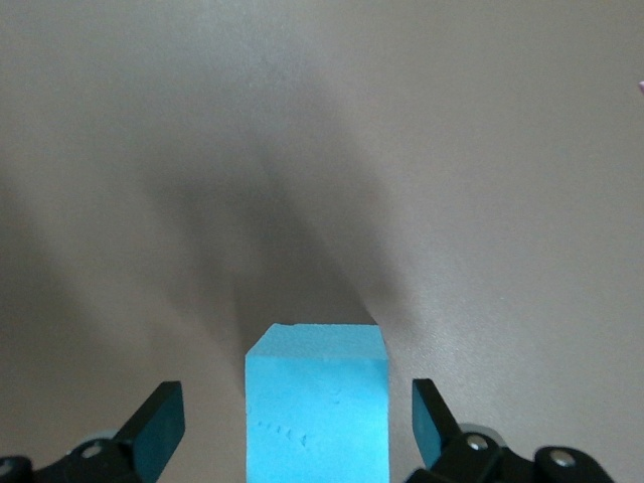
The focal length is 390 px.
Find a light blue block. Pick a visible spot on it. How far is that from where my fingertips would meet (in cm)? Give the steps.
Where the fingertips would meet: at (298, 384), depth ~ 16.4 cm
Light blue block: at (316, 377), depth ~ 14.9 cm
Ahead = object depth - fingertip depth = 14.9 - 16.4 = -1.5 cm
Right of the fingertips ~ 0.8 cm
Down from the fingertips ~ -0.8 cm
Total distance = sqrt(ahead**2 + right**2 + down**2) = sqrt((-1.5)**2 + 0.8**2 + (-0.8)**2) = 1.9 cm
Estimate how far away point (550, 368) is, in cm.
20.6
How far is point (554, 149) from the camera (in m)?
0.204
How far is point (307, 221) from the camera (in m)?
0.212
